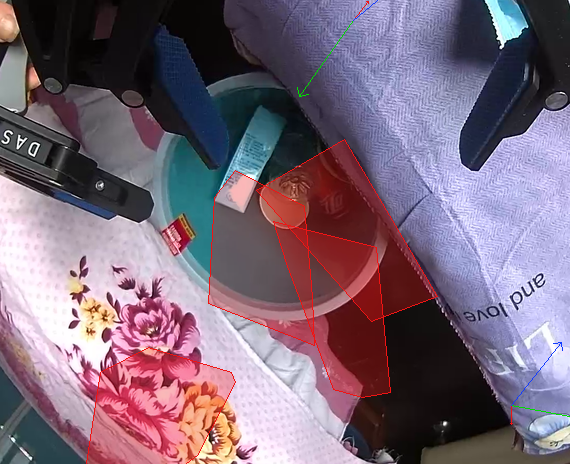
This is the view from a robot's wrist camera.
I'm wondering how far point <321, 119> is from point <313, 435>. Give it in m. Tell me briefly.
Roughly 0.480 metres.
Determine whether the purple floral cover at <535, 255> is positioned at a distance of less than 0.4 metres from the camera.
yes
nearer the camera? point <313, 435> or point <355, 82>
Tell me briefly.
Going with point <355, 82>.
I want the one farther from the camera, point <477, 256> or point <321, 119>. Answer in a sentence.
I think point <321, 119>.
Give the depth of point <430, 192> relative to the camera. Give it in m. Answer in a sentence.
The camera is 0.167 metres from point <430, 192>.
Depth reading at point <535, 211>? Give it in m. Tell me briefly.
0.148 metres or so.
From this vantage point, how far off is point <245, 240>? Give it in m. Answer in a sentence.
I'd say 0.408 metres.
